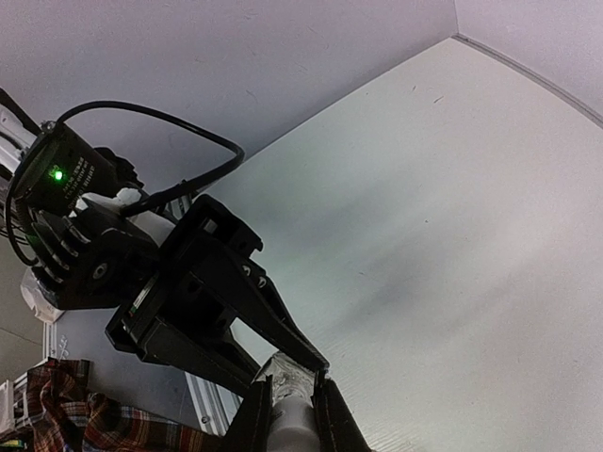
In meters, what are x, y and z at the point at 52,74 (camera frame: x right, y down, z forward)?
(-0.412, -0.259, 0.403)

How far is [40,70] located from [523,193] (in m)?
0.79

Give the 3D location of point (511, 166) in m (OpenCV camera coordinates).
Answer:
(0.329, -0.092, 0.413)

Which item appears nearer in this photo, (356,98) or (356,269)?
(356,269)

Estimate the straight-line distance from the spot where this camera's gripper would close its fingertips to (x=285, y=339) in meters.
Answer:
0.05

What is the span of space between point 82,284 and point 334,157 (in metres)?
0.51

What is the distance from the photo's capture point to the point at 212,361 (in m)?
0.14

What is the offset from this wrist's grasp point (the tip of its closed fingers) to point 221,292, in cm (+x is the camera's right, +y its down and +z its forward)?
(-3.7, -2.0, 5.8)

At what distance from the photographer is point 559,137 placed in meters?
0.39

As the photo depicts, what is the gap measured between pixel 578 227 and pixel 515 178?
120 millimetres

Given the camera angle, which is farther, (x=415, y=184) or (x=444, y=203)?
(x=415, y=184)

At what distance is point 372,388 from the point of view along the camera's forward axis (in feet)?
1.16

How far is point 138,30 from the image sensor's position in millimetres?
425

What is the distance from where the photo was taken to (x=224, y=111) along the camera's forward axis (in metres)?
0.59

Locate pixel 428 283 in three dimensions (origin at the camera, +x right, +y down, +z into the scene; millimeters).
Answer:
(172, 73, 390)

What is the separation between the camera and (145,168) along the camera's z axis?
0.60m

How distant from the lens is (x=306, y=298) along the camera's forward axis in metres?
0.45

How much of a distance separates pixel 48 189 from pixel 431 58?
0.72 m

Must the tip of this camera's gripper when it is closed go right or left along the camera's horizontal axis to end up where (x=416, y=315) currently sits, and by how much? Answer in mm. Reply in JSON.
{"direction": "right", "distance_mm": 151}

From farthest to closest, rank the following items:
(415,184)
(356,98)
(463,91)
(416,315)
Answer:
(356,98) > (463,91) > (415,184) > (416,315)

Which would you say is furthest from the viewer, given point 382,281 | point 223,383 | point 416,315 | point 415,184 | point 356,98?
point 356,98

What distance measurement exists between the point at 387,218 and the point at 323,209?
106 mm

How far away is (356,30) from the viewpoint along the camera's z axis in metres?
0.57

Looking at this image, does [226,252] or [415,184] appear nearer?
[226,252]

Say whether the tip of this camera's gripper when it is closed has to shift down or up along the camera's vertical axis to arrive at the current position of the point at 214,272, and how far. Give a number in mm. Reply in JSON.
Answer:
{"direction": "up", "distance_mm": 29}

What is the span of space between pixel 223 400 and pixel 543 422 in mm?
416

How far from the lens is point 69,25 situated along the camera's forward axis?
36.3 centimetres
